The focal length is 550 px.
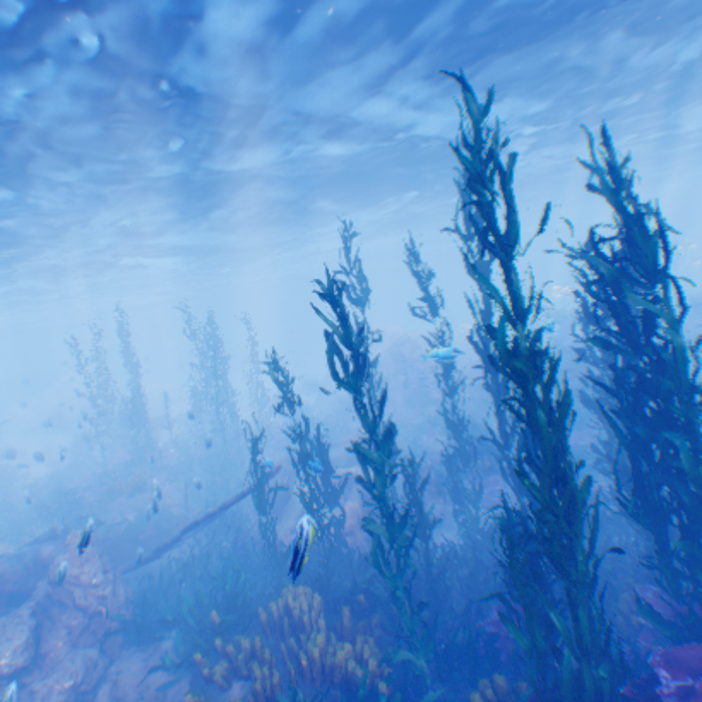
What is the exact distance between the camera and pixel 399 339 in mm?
29892

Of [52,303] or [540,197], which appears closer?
[540,197]

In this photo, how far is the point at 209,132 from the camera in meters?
16.3

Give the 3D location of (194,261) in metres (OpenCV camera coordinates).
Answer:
(-12.62, -7.32, 42.09)

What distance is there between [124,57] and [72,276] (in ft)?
101

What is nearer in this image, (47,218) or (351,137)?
(351,137)

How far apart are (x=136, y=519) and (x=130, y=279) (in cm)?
3280

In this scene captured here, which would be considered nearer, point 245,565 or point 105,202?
point 245,565

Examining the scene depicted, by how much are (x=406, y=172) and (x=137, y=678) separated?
23262 mm

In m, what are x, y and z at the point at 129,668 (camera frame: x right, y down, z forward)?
(-4.62, 6.43, 11.55)

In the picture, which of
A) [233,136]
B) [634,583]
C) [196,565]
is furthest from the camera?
[233,136]

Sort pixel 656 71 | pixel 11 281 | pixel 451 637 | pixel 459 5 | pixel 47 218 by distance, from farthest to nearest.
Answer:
pixel 11 281, pixel 47 218, pixel 656 71, pixel 459 5, pixel 451 637

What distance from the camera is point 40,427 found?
43.6m

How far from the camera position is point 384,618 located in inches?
399

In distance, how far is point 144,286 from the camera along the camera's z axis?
52.2m

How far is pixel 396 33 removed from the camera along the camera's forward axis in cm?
1269

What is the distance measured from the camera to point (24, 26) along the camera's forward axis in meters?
9.19

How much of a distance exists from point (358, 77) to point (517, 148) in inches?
581

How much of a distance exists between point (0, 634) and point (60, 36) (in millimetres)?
12415

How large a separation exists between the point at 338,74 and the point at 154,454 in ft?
63.2

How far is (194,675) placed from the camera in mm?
10826

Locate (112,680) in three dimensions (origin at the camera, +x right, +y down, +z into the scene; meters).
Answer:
(-4.92, 6.62, 11.44)

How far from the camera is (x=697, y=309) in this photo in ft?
99.3
